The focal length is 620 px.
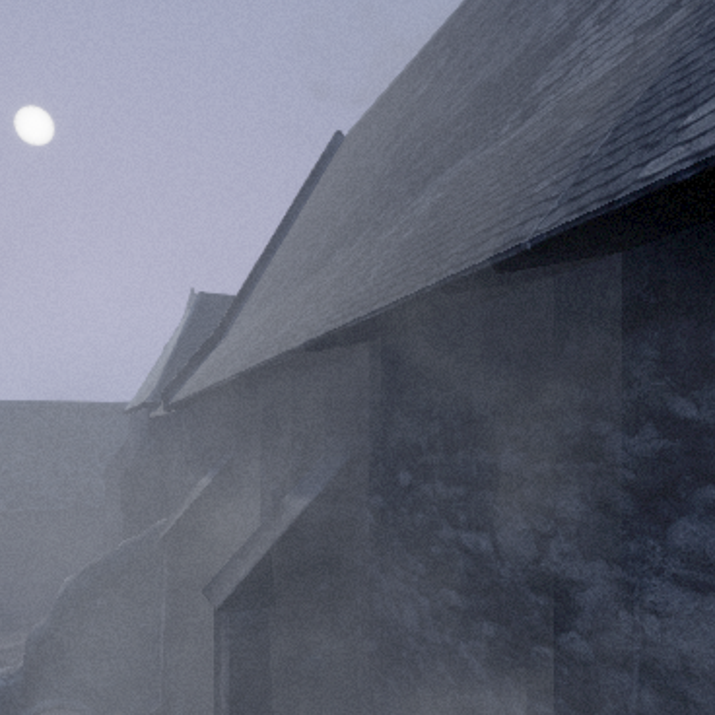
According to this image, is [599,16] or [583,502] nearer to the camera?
[583,502]

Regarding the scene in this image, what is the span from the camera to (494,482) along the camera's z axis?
3.56m

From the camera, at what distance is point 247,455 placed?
844cm

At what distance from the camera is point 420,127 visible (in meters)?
8.06

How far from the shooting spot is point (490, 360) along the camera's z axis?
3666 mm

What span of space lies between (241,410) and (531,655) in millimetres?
6223

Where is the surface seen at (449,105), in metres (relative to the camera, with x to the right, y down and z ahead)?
(1.02, -2.77, 7.32)

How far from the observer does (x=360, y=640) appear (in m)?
5.03

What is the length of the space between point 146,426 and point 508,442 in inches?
760

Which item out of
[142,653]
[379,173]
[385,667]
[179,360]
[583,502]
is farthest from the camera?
[179,360]

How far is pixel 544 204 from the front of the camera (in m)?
2.77

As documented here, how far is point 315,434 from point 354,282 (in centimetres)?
170

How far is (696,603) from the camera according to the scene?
7.83 feet

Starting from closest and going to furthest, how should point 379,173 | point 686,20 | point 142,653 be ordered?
point 686,20 < point 379,173 < point 142,653

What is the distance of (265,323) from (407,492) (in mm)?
4763

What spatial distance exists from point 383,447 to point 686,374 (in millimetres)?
2633

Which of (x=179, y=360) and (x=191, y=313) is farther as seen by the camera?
(x=191, y=313)

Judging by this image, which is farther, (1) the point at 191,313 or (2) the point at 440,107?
(1) the point at 191,313

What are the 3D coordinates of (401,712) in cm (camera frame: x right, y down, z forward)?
(32, 263, 436)

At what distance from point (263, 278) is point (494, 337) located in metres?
10.3

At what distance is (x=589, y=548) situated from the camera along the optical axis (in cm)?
289

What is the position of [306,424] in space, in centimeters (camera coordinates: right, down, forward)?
(-54, 72, 641)

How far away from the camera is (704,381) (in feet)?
8.03
